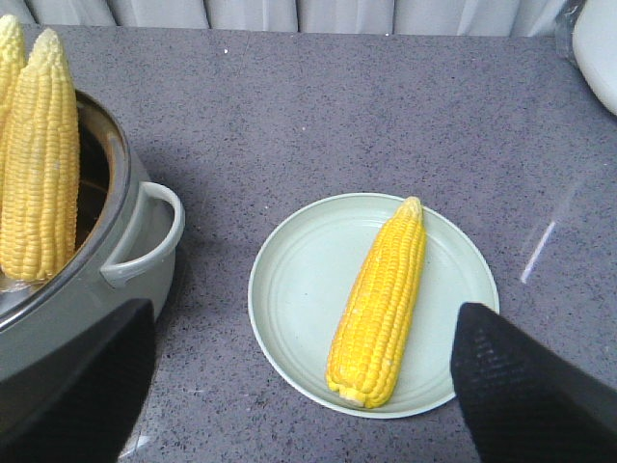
I'd like to know the vertical offset, gripper frame, from my fingers' line to the corn seen at x=364, y=357.
down: 5.4 inches

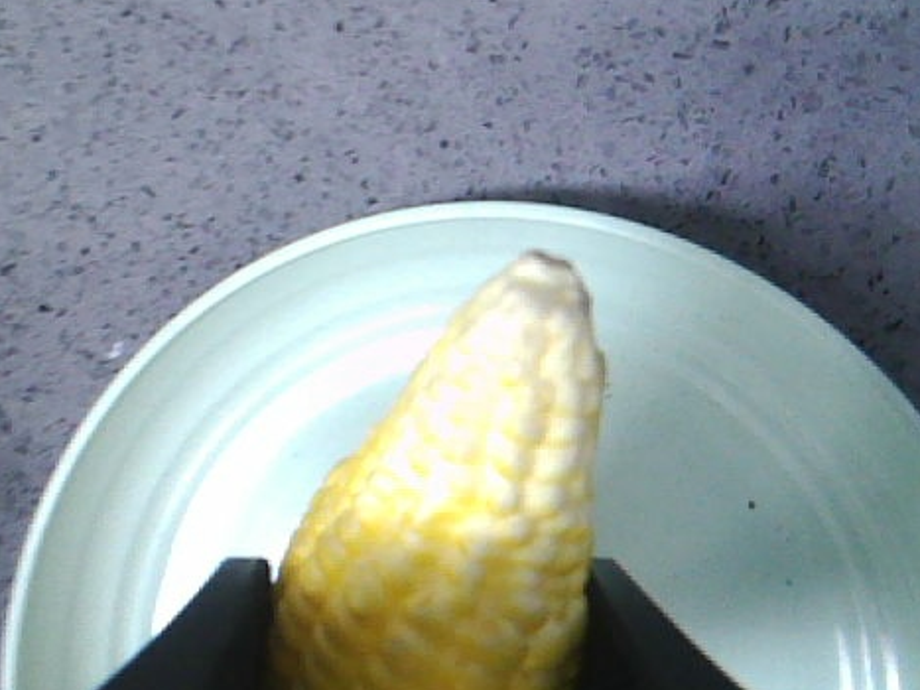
I'd like to know the vertical offset, gripper frame, from my fingers' line to the corn.
up: 0.6 inches

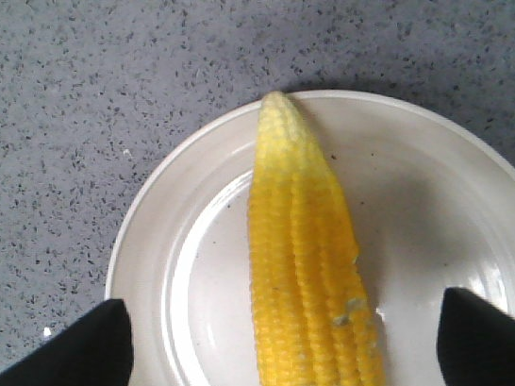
I'd like to know the vertical offset, gripper frame, from my fingers' line to the corn.
down: 1.6 inches

